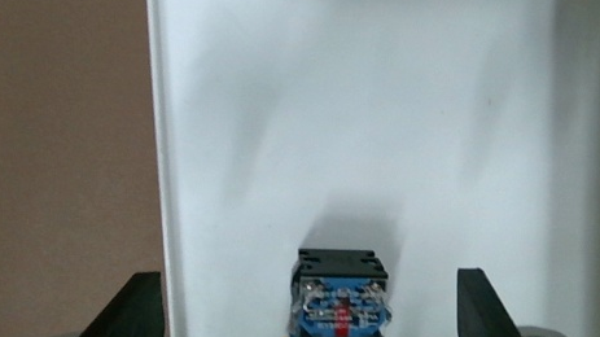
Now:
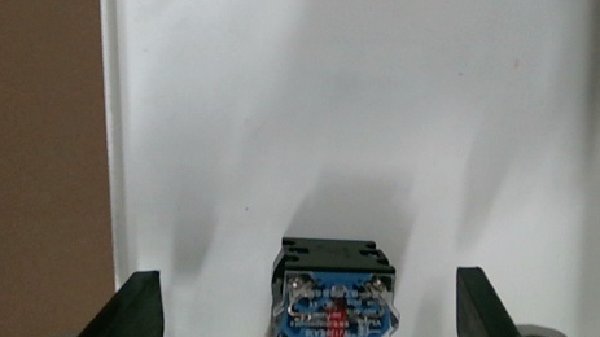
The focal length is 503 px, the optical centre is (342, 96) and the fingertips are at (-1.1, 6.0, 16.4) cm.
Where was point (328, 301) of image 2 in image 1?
[335, 300]
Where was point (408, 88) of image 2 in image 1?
[400, 125]
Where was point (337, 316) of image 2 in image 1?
[343, 312]
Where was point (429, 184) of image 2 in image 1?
[417, 204]
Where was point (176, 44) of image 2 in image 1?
[210, 96]
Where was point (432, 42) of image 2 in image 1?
[418, 86]
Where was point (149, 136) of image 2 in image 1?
[191, 169]
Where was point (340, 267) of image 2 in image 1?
[344, 273]
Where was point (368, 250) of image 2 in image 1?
[368, 259]
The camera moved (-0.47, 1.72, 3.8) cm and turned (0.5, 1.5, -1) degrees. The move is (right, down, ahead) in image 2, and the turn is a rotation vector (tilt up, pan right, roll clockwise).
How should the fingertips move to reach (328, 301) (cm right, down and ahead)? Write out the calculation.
In image 1: (335, 300)
Lens distortion: small
With the camera's turn undone = (335, 300) rotated by (-0.5, -1.5, 1) degrees = (318, 305)
Shift in x = 318 - 328 = -10 px
Pixels from centre = 318 - 342 = -24 px
Depth = (focal length × move right - pixels from centre × move ahead) / shift = (503 × (-0.47) - (-24) × 3.8) / (-10) = (-236.41 - (-91.2)) / (-10) = -145.21 / (-10) = 14.5 cm
Right of the camera = (x - centre x) × depth / focal length = (328 - 342) × 14.5 / 503 = -0.4 cm
Down from the camera = (y - centre y) × depth / focal length = (301 - 96) × 14.5 / 503 = 5.9 cm
From the fingertips = (right, down, depth) - fingertips = (-0.4, 5.9, 14.5) - (-1.1, 6.0, 16.4) = (0.7, -0.1, -1.9) cm
Between the fingers? yes
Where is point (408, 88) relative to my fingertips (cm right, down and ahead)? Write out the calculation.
In image 1: (400, 125)
Lens distortion: small
With the camera's turn undone = (400, 125) rotated by (-0.5, -1.5, 1) degrees = (386, 130)
Shift in y = 130 - 88 = 42 px
Pixels from centre = 130 - 96 = 34 px
Depth = (focal length × move down - pixels from centre × move ahead) / shift = (503 × 1.72 - 34 × 3.8) / 42 = (865.16 - 129.2) / 42 = 735.96 / 42 = 17.5 cm
Right of the camera = (x - centre x) × depth / focal length = (408 - 342) × 17.5 / 503 = 2.3 cm
Down from the camera = (y - centre y) × depth / focal length = (88 - 96) × 17.5 / 503 = -0.3 cm
From the fingertips = (right, down, depth) - fingertips = (2.3, -0.3, 17.5) - (-1.1, 6.0, 16.4) = (3.4, -6.3, 1.1) cm
Between the fingers? no
